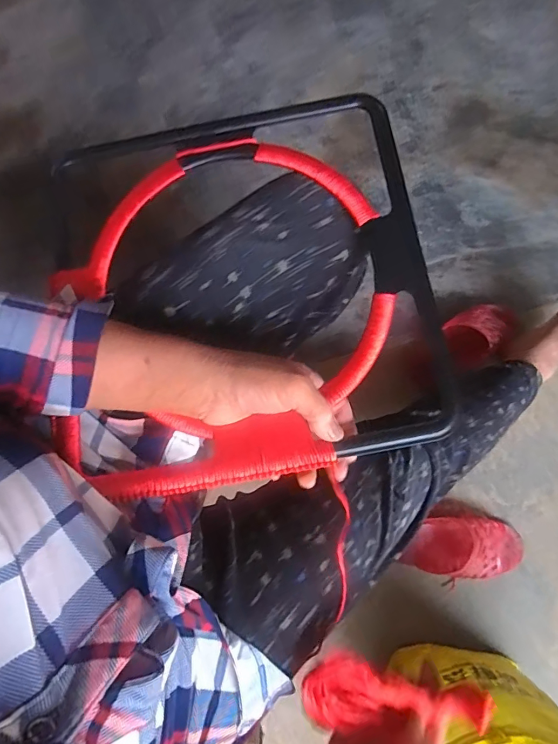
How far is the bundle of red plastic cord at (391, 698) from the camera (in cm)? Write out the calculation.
Opposite edges: (302, 682), (485, 731)
Real size ≈ 15.5 cm
Apparent size = sqrt((485 - 302)^2 + (731 - 682)^2) = 189 px
Focal length ≈ 430 px
Distance from the camera = focal length * real size / apparent size = 430 * 15.5 / 189 = 35.3 cm
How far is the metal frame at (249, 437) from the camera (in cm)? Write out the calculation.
Opposite edges: (51, 292), (414, 217)
Real size ≈ 32.1 cm
Apparent size = sqrt((414 - 51)^2 + (292 - 217)^2) = 371 px
Distance from the camera = focal length * real size / apparent size = 430 * 32.1 / 371 = 37.2 cm
